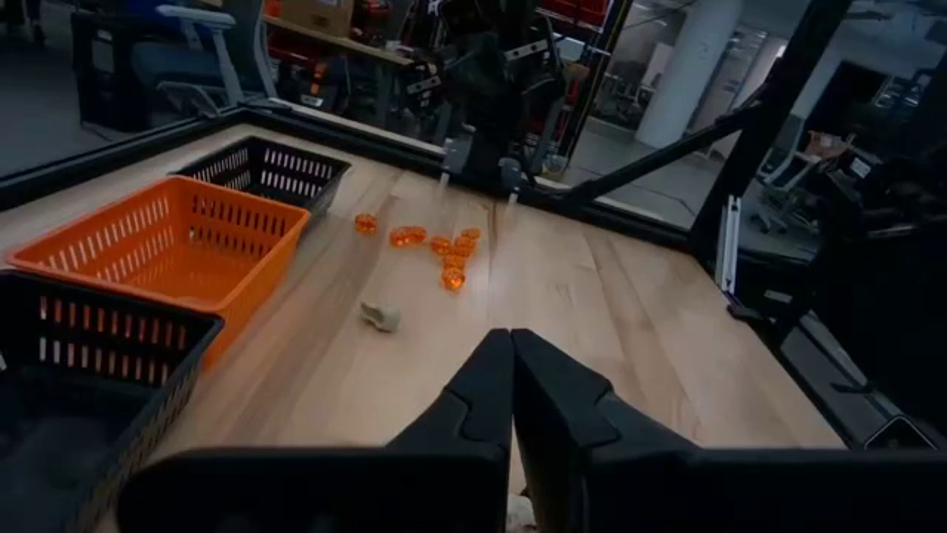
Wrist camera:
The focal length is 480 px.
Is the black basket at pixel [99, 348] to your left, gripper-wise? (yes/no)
Yes.
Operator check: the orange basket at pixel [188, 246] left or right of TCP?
left
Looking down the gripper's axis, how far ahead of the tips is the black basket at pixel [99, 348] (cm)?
13.1
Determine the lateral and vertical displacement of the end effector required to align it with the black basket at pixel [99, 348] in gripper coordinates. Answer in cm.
left 21.6, down 7.3
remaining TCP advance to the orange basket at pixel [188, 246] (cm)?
27.5
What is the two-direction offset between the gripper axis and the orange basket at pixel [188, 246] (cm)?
left 24.7, down 5.9
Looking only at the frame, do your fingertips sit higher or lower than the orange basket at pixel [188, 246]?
Lower.
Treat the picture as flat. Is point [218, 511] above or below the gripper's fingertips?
Below.
